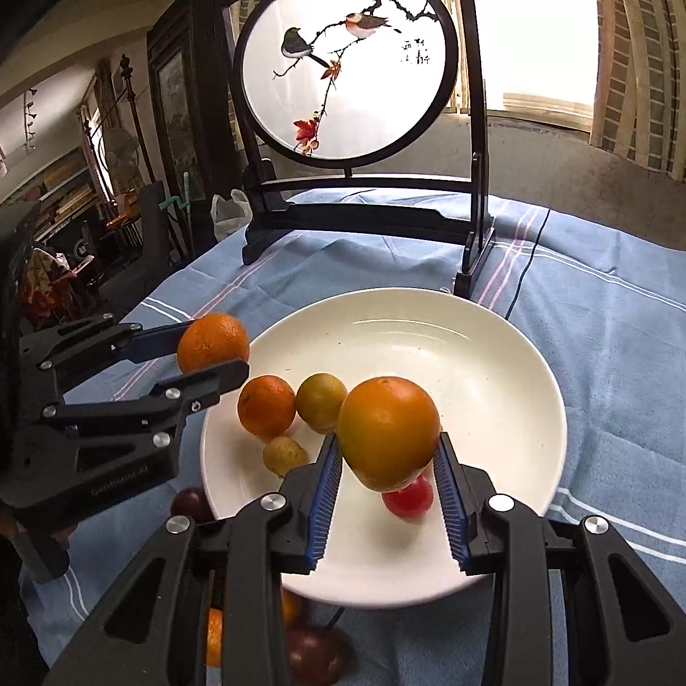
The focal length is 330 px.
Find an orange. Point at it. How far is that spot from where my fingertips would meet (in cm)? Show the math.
Where the fingertips would meet: pixel (391, 448), depth ≈ 12.9 cm
Orange: pixel (387, 427), depth ≈ 10.1 cm
Ahead = object depth - fingertip depth = 10.1 - 12.9 = -2.8 cm
Right of the fingertips ≈ -0.1 cm
Down from the fingertips ≈ -1.5 cm
Total distance = sqrt(ahead^2 + right^2 + down^2) = sqrt((-2.8)^2 + (-0.1)^2 + (-1.5)^2) = 3.2 cm
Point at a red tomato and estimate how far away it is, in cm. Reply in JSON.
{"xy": [408, 503], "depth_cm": 16.9}
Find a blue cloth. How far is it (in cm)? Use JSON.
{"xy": [654, 346], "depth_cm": 25.4}
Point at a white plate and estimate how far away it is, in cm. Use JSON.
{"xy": [493, 389], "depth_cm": 24.0}
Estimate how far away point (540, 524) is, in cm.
6.4
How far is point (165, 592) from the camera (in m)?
0.040
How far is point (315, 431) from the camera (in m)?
0.228
